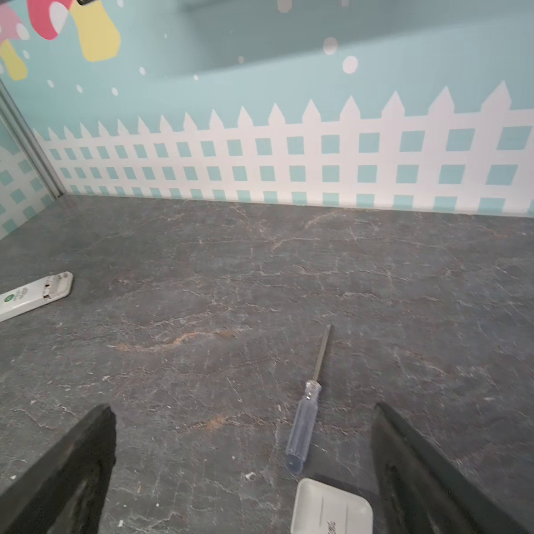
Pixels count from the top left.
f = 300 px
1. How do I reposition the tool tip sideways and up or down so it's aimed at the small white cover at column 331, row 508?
right: 6.8 cm, down: 17.2 cm
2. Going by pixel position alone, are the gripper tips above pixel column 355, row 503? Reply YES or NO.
YES
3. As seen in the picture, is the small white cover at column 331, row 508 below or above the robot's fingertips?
below
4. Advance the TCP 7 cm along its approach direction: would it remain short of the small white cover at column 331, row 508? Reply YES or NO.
NO
